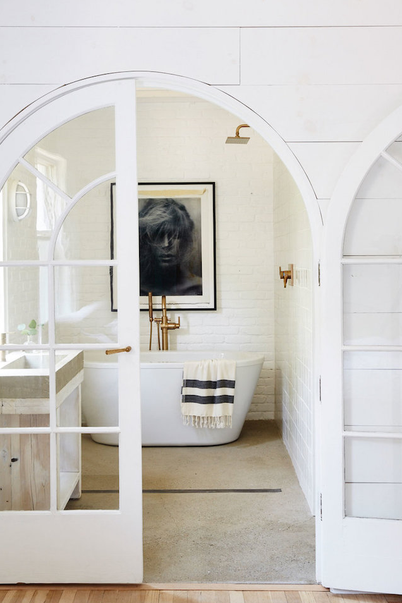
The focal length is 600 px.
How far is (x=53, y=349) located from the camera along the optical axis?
246cm

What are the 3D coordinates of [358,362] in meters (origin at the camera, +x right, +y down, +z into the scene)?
(0.63, 0.24, 2.44)

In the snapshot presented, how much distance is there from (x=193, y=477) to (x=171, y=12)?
2690 mm

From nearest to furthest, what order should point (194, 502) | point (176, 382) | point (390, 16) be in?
point (390, 16) → point (194, 502) → point (176, 382)

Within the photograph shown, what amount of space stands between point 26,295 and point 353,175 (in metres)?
1.40

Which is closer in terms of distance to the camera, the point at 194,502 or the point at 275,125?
the point at 275,125

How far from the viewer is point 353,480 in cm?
246

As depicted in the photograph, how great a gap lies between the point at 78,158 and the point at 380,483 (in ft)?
5.87

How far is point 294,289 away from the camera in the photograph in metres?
3.90

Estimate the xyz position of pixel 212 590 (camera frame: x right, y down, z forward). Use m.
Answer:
(0.04, 1.18, 2.51)

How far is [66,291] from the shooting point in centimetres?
246

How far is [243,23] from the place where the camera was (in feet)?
7.87

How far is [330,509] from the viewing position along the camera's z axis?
2462 millimetres

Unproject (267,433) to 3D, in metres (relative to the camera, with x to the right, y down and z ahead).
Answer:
(0.51, 1.02, 4.74)

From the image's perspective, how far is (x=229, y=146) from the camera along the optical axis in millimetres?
4925

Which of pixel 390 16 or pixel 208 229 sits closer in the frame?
pixel 390 16

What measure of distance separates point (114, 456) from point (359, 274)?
4.06 ft

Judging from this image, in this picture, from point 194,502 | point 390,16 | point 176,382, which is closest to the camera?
point 390,16

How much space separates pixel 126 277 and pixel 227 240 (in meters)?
2.61

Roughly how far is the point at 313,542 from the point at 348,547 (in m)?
0.54

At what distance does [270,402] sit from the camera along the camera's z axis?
5088 mm

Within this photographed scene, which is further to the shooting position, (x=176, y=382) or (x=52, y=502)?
(x=176, y=382)

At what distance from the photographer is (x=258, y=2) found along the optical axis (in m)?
2.39
